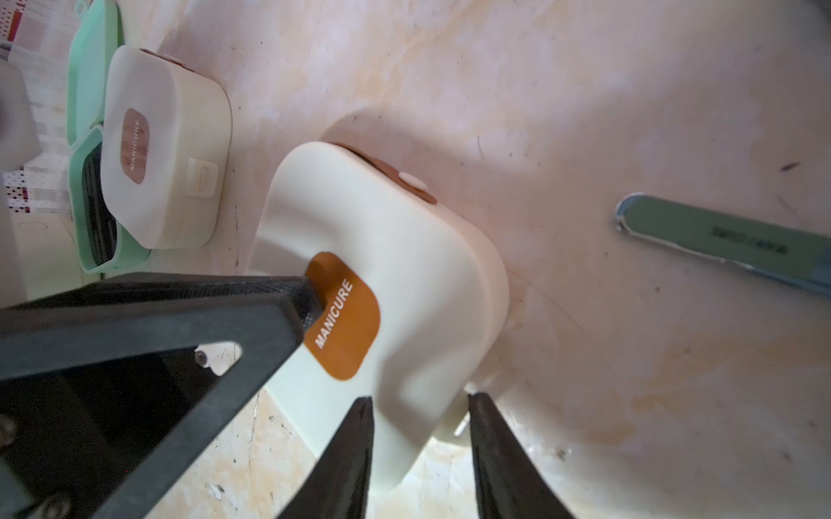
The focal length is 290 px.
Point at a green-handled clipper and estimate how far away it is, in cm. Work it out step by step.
Position in the image: (742, 236)
Edge pixels: (721, 262), (735, 216)
Size in pixels = √((735 − 721)² + (262 − 216)²) = 48 px
True size ≈ 1.2 cm
Depth = focal length × true size ÷ size in pixels = 290 × 1.2 ÷ 48 = 7.2 cm
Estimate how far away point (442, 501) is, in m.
0.124
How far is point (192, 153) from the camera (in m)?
0.172
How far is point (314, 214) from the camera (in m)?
0.121
